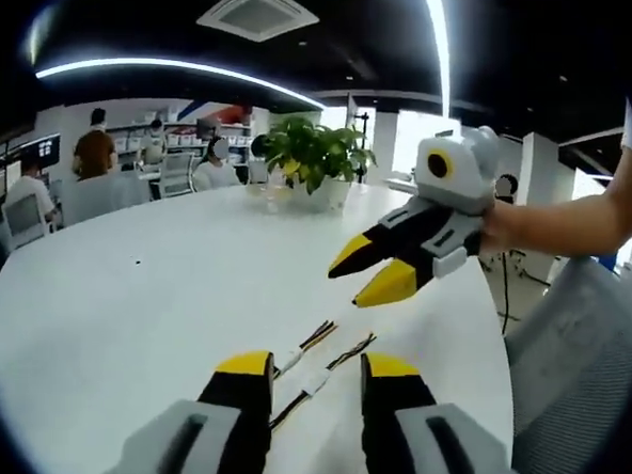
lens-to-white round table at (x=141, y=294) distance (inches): 9.8
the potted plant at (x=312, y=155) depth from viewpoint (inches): 25.8
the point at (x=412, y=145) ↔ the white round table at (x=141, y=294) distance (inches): 230.4
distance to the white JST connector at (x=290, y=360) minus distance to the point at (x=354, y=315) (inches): -3.3
